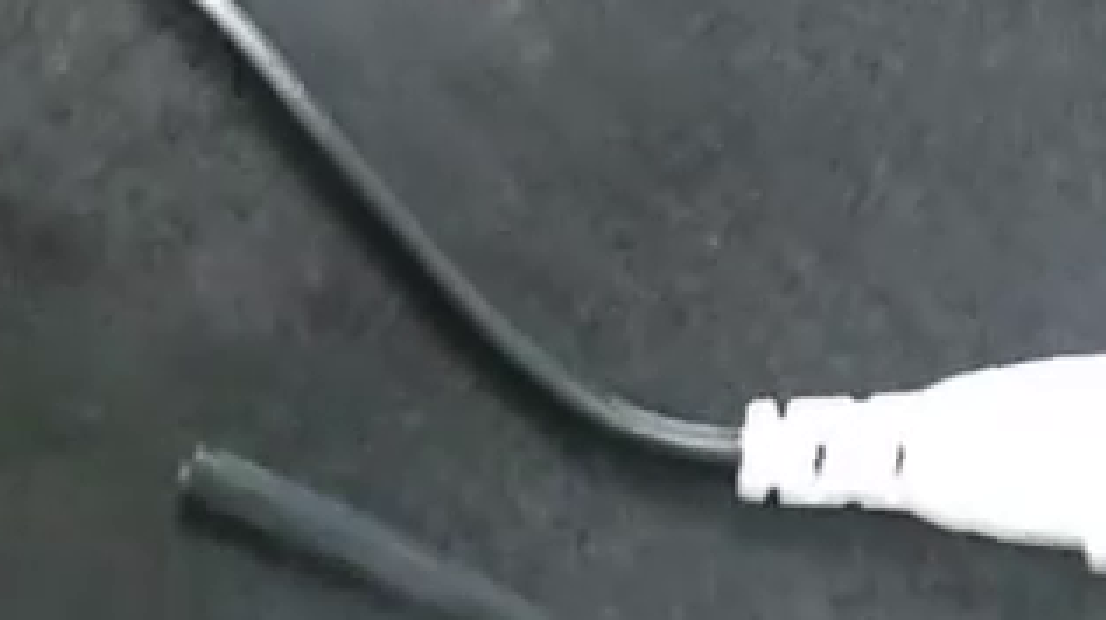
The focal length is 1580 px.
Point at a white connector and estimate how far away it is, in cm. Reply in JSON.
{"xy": [1104, 453], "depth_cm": 13.9}
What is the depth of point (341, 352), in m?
0.151
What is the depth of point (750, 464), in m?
0.148
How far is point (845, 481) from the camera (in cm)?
14.7
